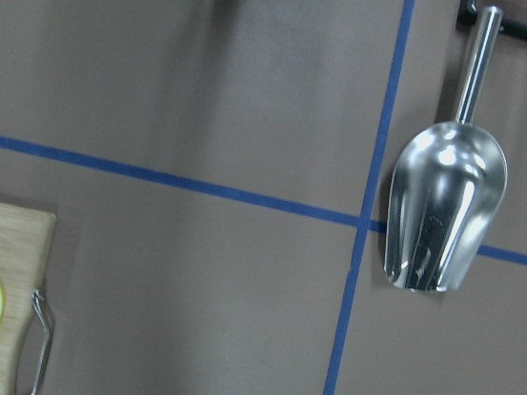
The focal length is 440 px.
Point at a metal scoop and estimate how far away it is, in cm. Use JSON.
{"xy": [448, 187], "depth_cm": 36.6}
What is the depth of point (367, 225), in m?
0.398
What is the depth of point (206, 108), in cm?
38.5
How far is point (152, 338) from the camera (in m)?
0.378
